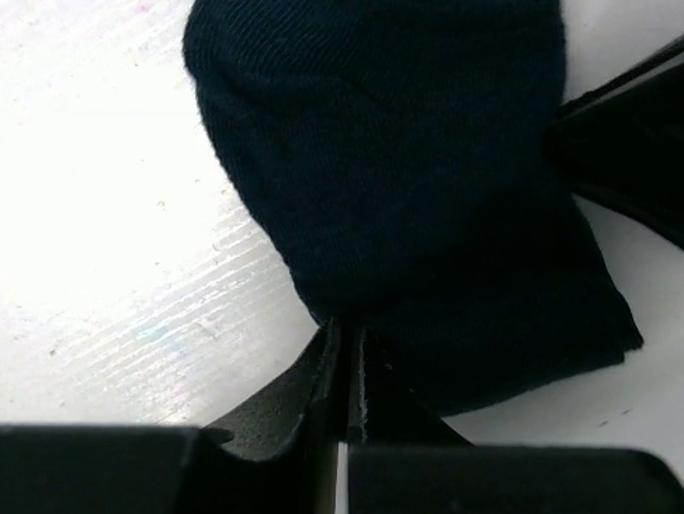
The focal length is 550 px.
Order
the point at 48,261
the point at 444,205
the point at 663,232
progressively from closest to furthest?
the point at 663,232
the point at 444,205
the point at 48,261

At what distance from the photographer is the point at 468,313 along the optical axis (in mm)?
146

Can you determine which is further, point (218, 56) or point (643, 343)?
point (643, 343)

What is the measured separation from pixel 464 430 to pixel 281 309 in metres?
0.07

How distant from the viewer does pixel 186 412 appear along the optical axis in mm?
169

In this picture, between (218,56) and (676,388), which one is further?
(676,388)

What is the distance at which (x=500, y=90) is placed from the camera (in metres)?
0.14

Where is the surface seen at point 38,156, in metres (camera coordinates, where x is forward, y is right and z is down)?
(0.157, -0.084, -0.028)

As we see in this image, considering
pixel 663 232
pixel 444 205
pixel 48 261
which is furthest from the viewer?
pixel 48 261

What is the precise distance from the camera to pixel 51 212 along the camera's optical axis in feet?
0.52

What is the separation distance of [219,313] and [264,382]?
0.03 m

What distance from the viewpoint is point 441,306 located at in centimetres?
14.7

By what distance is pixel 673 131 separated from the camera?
103mm

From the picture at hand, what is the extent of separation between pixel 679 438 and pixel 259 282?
13.9 centimetres

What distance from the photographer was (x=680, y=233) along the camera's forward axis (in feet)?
0.38

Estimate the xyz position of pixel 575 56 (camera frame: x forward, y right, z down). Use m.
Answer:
(0.145, 0.063, -0.054)

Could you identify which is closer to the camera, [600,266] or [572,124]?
[572,124]

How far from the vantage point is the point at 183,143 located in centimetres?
15.4

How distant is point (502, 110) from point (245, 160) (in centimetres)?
6.6

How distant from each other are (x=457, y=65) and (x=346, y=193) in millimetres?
42

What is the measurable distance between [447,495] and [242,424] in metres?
0.05

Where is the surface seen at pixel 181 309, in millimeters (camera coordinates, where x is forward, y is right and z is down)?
(163, -46, 15)

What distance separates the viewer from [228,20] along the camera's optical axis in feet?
0.44
